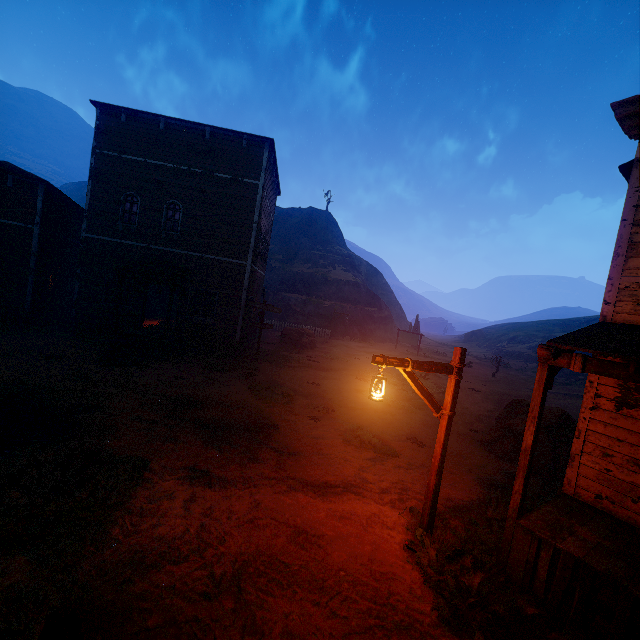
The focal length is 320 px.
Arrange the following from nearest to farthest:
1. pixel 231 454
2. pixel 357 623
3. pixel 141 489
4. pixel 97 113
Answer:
1. pixel 357 623
2. pixel 141 489
3. pixel 231 454
4. pixel 97 113

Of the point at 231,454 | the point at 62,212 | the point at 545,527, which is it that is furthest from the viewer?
the point at 62,212

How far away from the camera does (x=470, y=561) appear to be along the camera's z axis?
4480mm

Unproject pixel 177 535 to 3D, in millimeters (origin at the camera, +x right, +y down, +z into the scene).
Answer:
(-2122, 3209, 4766)

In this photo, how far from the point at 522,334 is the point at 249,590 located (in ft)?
195

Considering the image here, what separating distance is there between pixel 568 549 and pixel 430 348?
39.7 meters

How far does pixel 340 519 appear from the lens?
5.73 metres

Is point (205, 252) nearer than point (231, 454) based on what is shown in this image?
No

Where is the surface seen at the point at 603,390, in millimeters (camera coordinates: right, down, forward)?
(5053, 1256, 5703)

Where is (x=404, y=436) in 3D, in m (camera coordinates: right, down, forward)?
(2.69, 3.70, 10.17)

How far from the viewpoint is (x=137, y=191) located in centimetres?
1545

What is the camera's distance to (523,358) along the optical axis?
124 ft

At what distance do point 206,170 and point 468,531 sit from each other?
1699 cm

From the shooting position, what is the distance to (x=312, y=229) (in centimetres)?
5856

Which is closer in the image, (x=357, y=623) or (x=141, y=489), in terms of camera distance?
(x=357, y=623)

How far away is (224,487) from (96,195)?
15.7 meters

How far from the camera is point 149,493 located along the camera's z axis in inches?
219

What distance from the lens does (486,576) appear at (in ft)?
14.6

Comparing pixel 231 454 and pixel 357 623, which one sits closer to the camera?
pixel 357 623

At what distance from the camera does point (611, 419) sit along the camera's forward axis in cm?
558

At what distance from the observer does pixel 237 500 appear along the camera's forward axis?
5.77 metres

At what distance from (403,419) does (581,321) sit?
195 ft

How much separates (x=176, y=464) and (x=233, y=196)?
1305 centimetres
